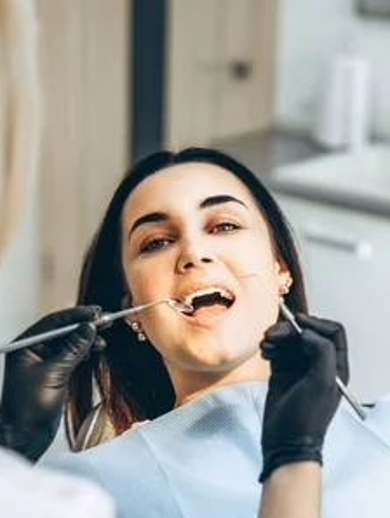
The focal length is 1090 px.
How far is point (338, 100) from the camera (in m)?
2.91
